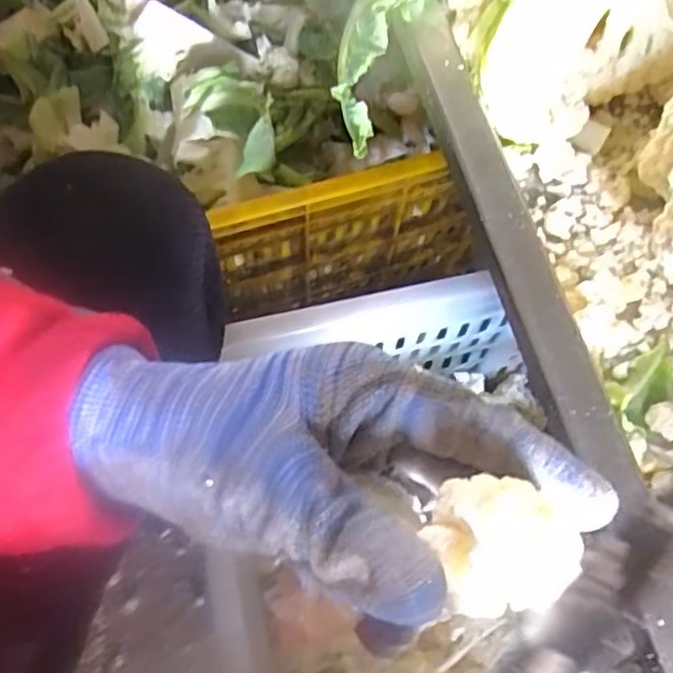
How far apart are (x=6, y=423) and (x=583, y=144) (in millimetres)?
294

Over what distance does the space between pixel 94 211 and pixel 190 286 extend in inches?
2.57

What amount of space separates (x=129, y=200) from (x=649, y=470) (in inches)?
11.40

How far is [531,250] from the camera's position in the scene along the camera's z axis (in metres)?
0.288

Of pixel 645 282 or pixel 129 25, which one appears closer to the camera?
pixel 645 282

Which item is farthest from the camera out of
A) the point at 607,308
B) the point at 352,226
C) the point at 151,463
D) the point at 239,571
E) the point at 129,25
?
the point at 239,571

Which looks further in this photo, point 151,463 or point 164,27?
point 164,27

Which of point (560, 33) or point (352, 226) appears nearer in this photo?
point (560, 33)

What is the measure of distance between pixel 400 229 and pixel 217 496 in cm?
45.0

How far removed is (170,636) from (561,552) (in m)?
0.544

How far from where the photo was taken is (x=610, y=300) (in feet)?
1.058

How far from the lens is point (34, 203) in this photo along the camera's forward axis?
14.30 inches

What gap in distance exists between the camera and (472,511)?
0.177 m

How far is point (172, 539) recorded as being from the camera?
26.36 inches

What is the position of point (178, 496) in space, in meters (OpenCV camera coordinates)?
(-0.047, 0.047, 0.207)

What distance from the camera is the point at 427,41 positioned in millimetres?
327

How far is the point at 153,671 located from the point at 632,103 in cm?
59.1

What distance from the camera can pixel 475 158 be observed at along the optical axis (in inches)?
11.91

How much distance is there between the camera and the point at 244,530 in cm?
19.1

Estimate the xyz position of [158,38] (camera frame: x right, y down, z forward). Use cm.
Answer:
(-13.6, -22.8, 51.7)

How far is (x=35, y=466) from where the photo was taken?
21.1 centimetres

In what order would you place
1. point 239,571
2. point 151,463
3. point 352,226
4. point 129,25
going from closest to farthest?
point 151,463
point 129,25
point 352,226
point 239,571

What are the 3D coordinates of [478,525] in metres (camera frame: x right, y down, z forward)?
(0.035, 0.047, 0.176)
